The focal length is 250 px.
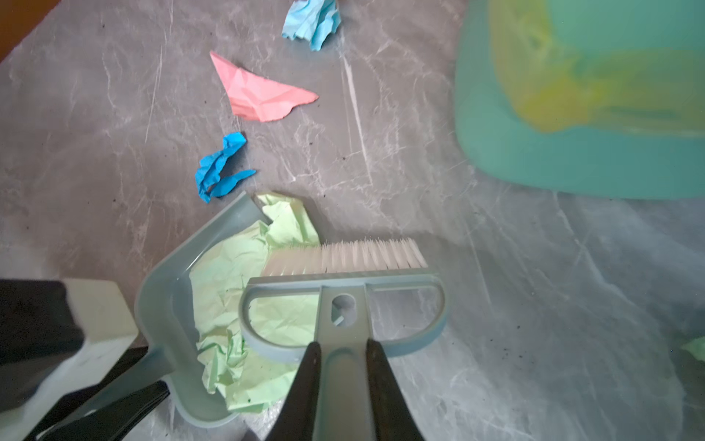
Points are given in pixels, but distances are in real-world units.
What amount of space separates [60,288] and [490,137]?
0.22 metres

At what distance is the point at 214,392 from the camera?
0.577ft

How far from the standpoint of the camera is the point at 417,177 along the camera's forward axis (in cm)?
20.9

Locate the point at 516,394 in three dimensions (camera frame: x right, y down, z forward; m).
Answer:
(0.114, 0.112, 0.163)

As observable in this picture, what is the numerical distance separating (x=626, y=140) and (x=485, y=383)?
152 millimetres

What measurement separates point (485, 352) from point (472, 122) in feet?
0.48

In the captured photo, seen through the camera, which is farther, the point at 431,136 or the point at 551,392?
the point at 431,136

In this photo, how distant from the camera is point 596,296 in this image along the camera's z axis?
0.17 meters

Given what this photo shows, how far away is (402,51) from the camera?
0.798 feet

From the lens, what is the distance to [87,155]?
10.38 inches

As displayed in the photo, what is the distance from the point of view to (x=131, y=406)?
0.14m

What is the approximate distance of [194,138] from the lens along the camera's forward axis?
25.1 centimetres

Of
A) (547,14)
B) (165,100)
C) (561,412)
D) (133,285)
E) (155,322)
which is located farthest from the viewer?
(165,100)

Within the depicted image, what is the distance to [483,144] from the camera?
16.7cm

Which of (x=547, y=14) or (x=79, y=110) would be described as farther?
(x=79, y=110)

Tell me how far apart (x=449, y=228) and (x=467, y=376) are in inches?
3.80

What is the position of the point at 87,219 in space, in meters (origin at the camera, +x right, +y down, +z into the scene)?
(-0.252, 0.006, 0.243)

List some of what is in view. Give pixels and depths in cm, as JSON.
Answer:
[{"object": "brush", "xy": [343, 282], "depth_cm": 11.6}]
